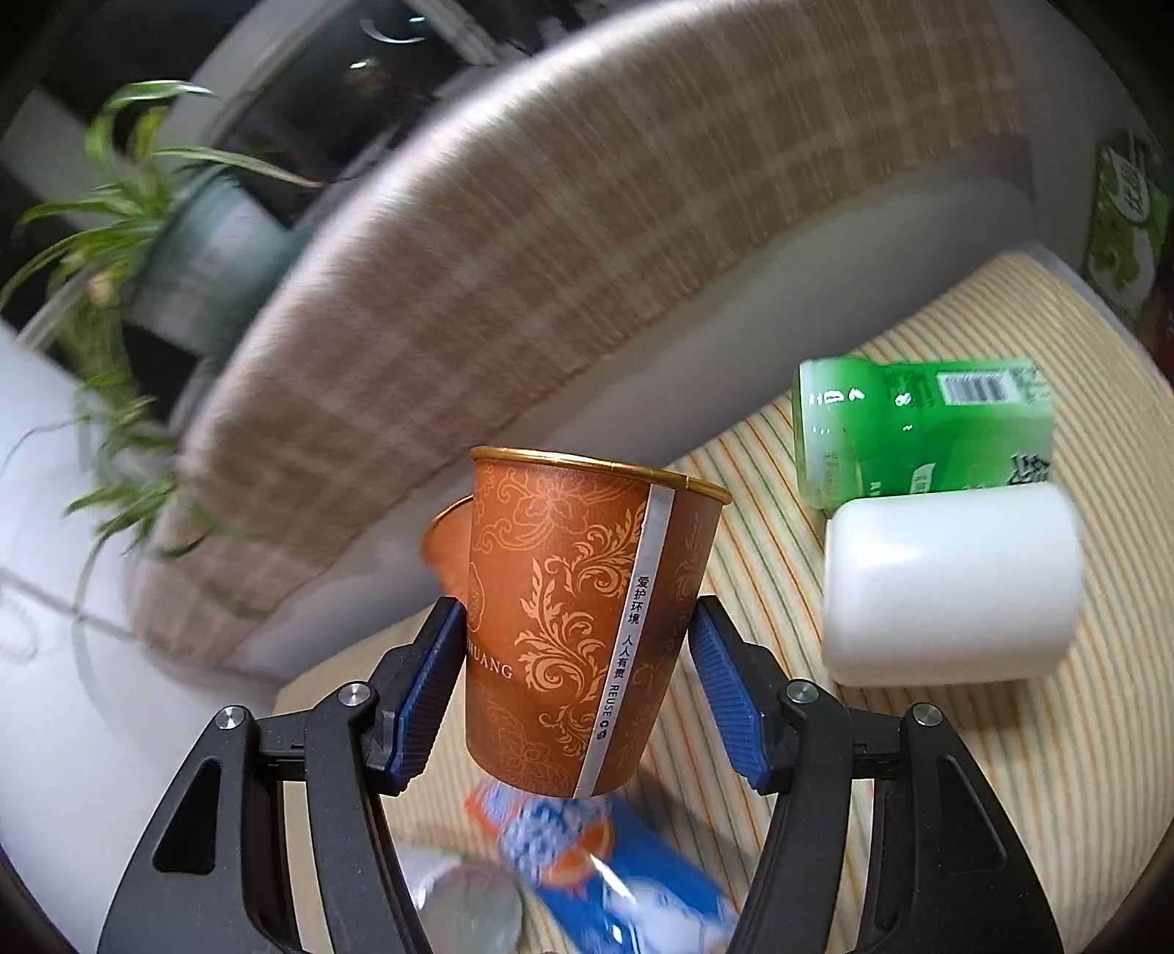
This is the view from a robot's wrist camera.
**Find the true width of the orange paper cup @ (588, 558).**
That'd be about 5.2 cm.

